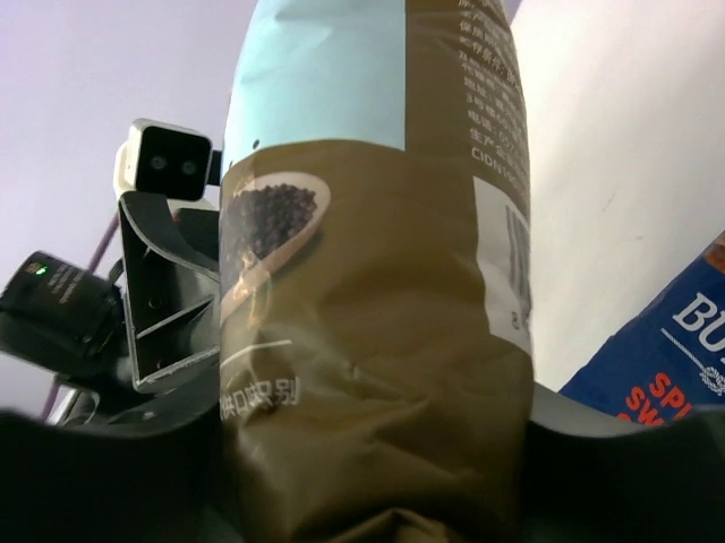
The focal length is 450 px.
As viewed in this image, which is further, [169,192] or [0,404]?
[0,404]

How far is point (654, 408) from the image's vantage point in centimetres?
22.7

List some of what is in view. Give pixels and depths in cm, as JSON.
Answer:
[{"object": "bag", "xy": [374, 339], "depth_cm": 6.9}]

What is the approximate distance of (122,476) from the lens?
0.159 feet

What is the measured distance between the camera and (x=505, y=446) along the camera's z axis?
70mm

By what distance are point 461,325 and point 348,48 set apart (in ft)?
0.182

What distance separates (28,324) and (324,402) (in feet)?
0.838

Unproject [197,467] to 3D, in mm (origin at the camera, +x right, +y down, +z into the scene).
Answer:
(-24, 27, 61)

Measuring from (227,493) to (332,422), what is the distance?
24 millimetres

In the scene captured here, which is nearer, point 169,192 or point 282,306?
point 282,306

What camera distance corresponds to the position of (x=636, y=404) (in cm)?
23.9

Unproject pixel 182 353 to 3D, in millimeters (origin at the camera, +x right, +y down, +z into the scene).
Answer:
(-82, 34, 196)

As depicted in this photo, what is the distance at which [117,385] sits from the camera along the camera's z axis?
292 millimetres

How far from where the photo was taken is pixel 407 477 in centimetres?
6.2

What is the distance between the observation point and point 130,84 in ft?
1.895

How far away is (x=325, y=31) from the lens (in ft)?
0.279

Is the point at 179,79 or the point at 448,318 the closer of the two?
the point at 448,318

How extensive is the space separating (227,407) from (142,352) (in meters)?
0.140
